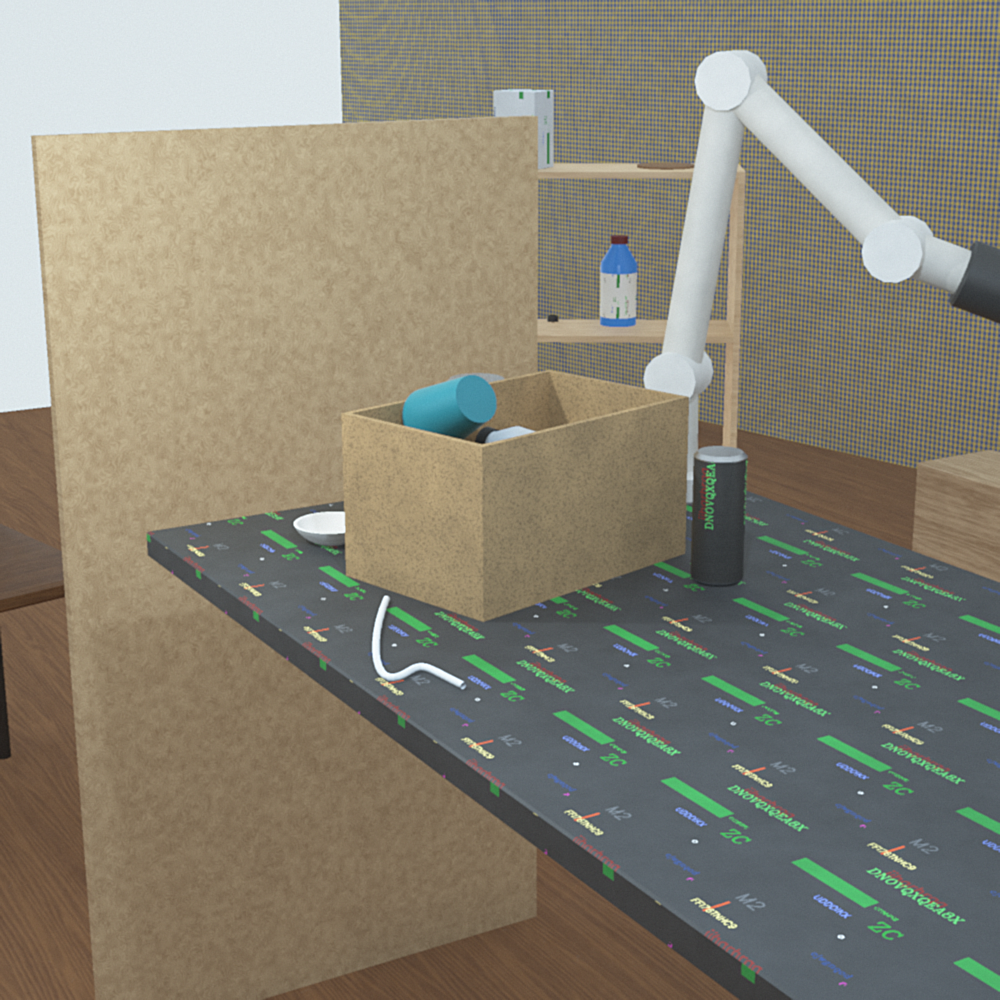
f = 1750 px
Q1. From the viewpoint of this shot, is the bowl @ column 323, row 528 under 1 m away? (yes/no)
A1. No

Q2. Estimate the distance between the camera and the can @ column 718, row 516.
A2. I'd say 1.73 m.

Q3. dist pixel column 486, row 909 to the bowl @ column 323, row 528?
A3. Roughly 0.97 m in a straight line.

Q4. What distance is the cup @ column 451, row 407 from the camera at?
A4. 1.74 m or so.

Q5. How far off is pixel column 102, row 827 from whoever took this picture?
A5. 2.32 m.

Q6. distance the can @ column 718, row 516 and the cup @ column 451, row 407
A6. Around 0.28 m, point to point.

Q7. Looking at this photo, what's the depth of pixel column 373, row 448?
A7. Its depth is about 1.72 m.

